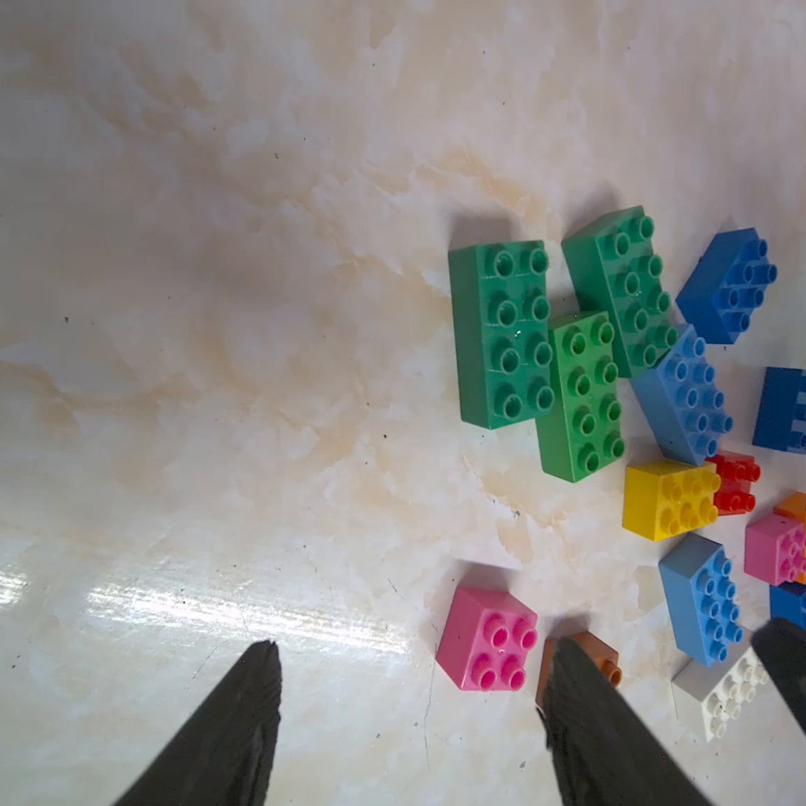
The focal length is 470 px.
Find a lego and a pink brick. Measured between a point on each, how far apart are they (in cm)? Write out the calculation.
Lego: at (578, 431), depth: about 19.1 cm
Pink brick: at (489, 636), depth: about 18.1 cm
Offset in the image plane: about 8.2 cm
Depth offset = 19.1 - 18.1 = 1.0 cm
Distance = sqrt(offset in the image plane^2 + depth offset^2) = sqrt(8.2^2 + 1.0^2) = 8.3 cm
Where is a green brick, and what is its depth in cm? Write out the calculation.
Position in the image: (503, 349)
Edges: (497, 244), (511, 423)
Apparent span = sqrt((511 - 497)^2 + (423 - 244)^2) = 180 px
Actual span: about 6.0 cm
Distance = focal length * actual span / apparent span = 470 * 6.0 / 180 = 15.7 cm
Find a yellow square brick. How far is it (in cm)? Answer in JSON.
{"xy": [667, 493], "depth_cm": 22.8}
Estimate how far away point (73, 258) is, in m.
0.125
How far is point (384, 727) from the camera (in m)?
0.191
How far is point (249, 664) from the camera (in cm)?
8.5
